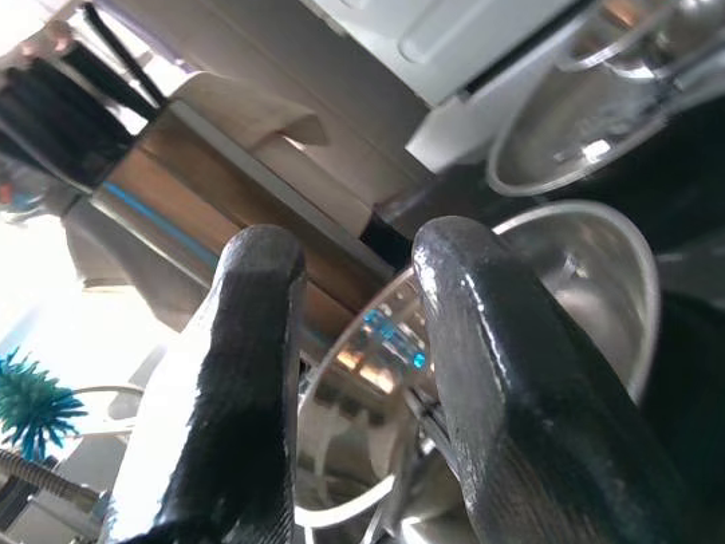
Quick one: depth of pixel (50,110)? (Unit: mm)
400
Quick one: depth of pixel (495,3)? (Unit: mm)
446
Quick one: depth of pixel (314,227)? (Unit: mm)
425
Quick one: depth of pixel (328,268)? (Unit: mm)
424
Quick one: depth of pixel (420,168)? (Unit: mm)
740
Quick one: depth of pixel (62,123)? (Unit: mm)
404
